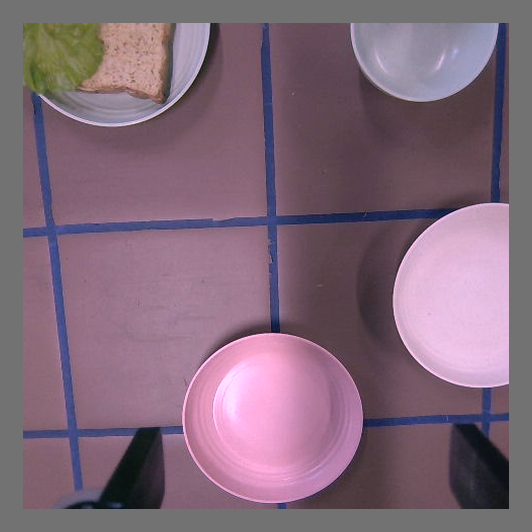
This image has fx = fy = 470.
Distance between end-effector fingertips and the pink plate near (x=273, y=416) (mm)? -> About 406 millimetres
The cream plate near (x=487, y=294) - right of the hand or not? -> Yes
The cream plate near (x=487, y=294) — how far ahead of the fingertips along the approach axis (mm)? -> About 358 millimetres
